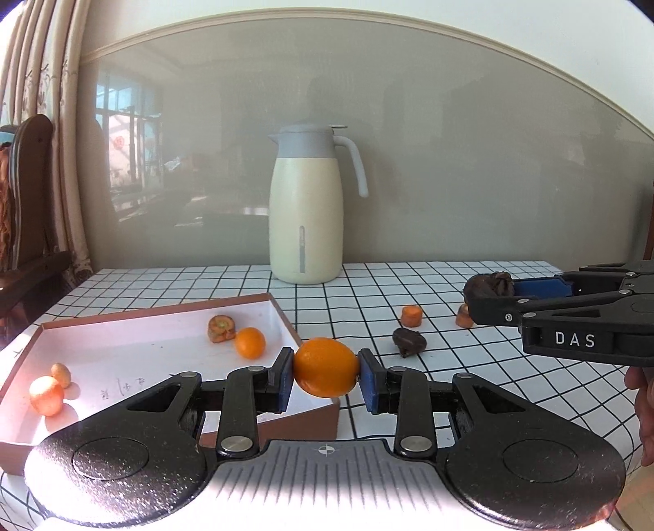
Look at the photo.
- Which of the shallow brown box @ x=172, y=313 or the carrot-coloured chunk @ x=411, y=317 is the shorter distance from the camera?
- The shallow brown box
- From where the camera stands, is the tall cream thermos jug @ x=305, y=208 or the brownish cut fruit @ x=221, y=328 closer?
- The brownish cut fruit
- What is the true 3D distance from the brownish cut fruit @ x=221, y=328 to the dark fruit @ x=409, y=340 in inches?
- 8.6 in
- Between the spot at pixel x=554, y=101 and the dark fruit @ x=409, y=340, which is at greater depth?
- The spot at pixel x=554, y=101
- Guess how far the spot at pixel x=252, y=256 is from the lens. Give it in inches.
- 25.3 in
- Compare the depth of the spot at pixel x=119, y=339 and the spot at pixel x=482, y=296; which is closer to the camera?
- The spot at pixel x=482, y=296
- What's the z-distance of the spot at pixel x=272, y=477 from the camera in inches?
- 2.0 in
